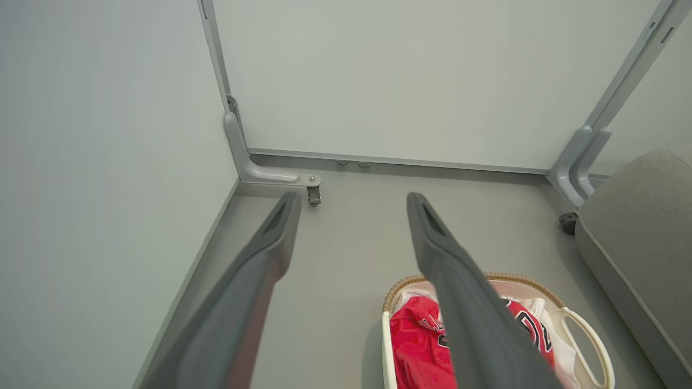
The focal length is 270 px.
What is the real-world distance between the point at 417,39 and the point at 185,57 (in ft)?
1.62

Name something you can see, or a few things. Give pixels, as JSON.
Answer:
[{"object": "basket", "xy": [589, 345]}, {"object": "big grey seat", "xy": [643, 226]}]

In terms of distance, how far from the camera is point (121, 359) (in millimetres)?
328

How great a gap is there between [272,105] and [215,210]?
0.33 meters

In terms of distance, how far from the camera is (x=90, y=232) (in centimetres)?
28.1

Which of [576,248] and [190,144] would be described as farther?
[576,248]

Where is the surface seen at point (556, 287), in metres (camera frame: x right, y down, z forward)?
(0.501, 0.199, 0.615)

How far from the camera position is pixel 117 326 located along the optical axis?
1.054 feet

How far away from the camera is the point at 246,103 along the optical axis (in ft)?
2.41

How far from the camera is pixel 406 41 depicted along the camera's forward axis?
61.0cm

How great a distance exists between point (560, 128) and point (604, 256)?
38.8 cm

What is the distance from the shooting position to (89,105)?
271 millimetres

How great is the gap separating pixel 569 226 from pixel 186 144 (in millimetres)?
978

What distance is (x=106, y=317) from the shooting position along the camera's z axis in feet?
1.00

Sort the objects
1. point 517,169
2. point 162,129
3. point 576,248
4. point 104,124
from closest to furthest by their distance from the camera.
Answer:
1. point 104,124
2. point 162,129
3. point 576,248
4. point 517,169

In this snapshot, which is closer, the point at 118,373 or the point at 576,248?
the point at 118,373

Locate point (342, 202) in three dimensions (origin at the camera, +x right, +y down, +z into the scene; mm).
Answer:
(-16, -10, 798)

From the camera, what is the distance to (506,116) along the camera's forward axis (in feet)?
2.36
